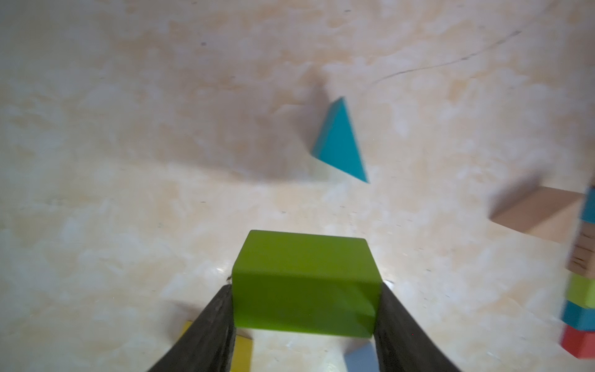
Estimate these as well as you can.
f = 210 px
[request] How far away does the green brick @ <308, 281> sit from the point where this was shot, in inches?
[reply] 3.2 in
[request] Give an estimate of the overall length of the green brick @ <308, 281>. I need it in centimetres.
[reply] 5.9 cm
